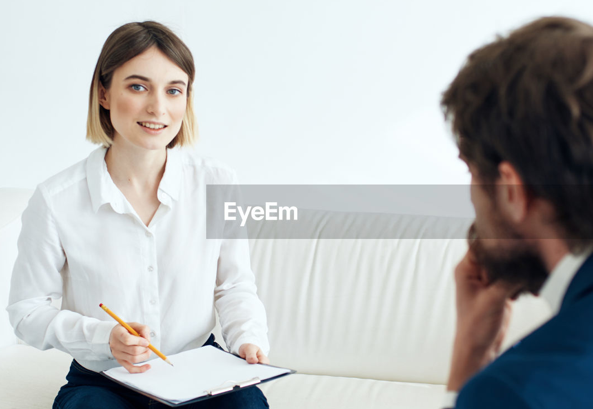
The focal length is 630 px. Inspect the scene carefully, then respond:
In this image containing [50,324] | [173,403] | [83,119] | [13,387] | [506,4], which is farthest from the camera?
[83,119]

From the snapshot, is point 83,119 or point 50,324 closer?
point 50,324

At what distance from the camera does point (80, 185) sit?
140cm

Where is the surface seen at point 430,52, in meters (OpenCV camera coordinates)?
(0.45, -0.52, 2.15)

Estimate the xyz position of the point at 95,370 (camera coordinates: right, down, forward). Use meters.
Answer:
(-0.42, 0.35, 1.35)

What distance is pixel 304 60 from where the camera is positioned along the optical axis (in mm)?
2297

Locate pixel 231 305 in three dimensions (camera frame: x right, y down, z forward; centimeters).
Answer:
(-15, 23, 145)

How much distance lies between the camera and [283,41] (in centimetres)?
231

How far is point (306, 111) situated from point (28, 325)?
51.2 inches

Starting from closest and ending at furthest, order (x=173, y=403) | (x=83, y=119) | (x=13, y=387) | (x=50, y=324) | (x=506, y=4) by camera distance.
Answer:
(x=173, y=403), (x=50, y=324), (x=13, y=387), (x=506, y=4), (x=83, y=119)

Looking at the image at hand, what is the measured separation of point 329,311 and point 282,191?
2.28ft

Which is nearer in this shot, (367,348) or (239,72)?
(367,348)

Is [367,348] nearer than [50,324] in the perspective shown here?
No

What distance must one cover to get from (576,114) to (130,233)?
102cm

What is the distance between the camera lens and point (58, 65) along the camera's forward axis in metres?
2.66

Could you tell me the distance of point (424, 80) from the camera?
2170 mm

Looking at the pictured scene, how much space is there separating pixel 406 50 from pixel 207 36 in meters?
0.75

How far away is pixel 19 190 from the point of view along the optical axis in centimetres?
215

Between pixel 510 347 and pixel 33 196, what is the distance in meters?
1.06

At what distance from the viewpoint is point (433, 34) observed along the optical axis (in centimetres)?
214

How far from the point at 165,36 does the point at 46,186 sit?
41cm

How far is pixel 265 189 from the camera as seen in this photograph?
2.41m

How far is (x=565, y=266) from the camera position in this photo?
2.21 feet
